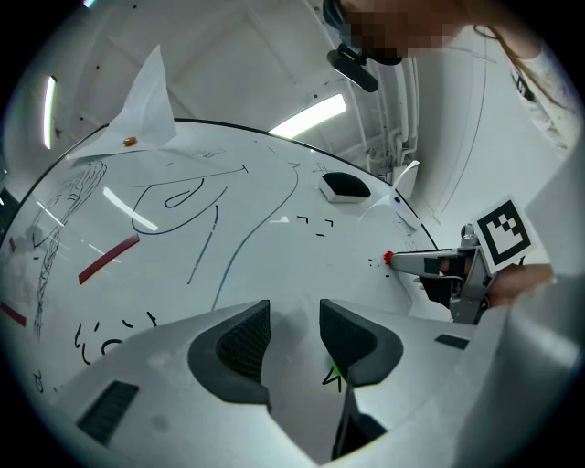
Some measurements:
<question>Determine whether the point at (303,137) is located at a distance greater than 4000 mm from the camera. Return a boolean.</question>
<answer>false</answer>
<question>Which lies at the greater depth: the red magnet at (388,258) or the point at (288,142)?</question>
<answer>the point at (288,142)</answer>
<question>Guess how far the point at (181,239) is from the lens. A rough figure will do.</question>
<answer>approximately 109 mm</answer>
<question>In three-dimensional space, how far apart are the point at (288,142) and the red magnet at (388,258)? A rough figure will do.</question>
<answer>approximately 387 mm</answer>
